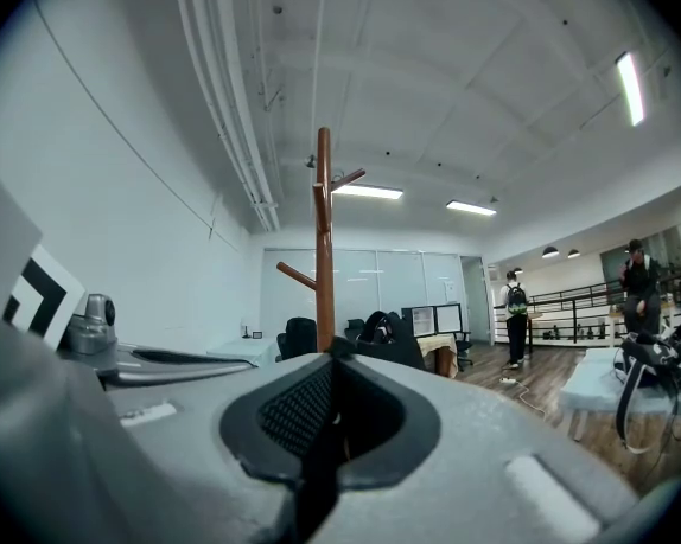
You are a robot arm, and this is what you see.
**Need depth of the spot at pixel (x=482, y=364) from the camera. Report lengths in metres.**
2.55 m

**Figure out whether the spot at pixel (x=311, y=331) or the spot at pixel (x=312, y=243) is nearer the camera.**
The spot at pixel (x=311, y=331)

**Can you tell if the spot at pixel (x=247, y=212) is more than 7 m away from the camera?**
Nope

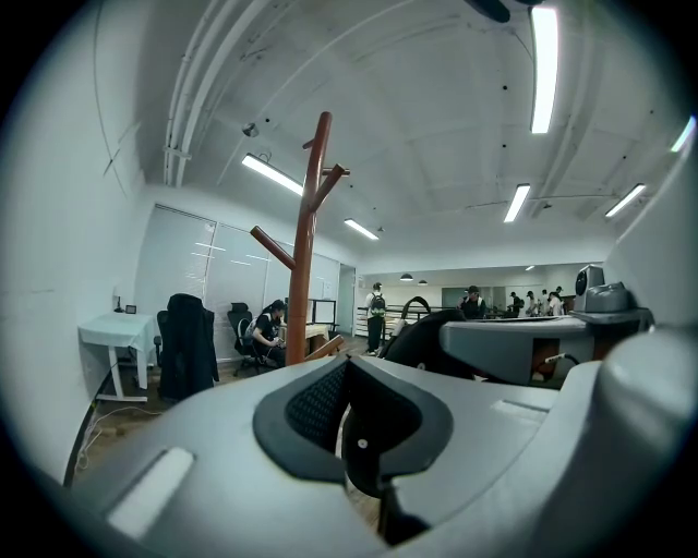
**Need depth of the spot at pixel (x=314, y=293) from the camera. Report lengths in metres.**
3.88 m

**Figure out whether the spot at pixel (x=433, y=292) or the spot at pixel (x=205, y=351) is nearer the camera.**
The spot at pixel (x=205, y=351)

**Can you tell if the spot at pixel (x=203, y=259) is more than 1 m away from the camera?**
Yep

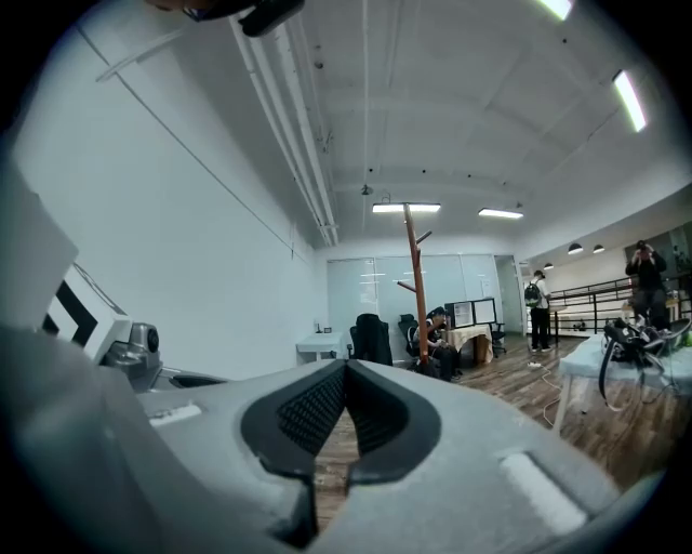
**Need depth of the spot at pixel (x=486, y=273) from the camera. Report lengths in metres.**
3.35 m

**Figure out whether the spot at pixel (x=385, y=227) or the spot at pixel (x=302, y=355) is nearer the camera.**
The spot at pixel (x=302, y=355)

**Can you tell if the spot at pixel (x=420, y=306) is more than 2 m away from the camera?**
Nope

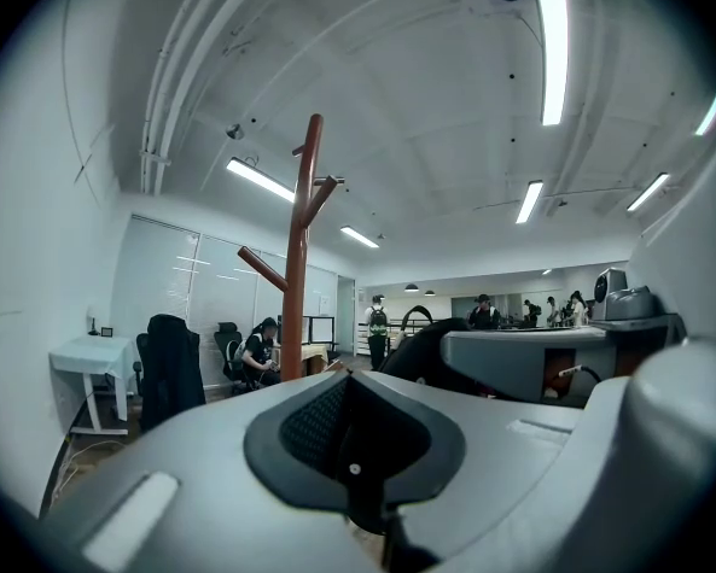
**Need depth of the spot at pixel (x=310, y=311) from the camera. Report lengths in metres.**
3.84 m

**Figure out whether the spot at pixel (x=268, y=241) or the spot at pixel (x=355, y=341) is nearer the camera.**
The spot at pixel (x=268, y=241)

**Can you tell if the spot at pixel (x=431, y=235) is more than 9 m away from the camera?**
Nope

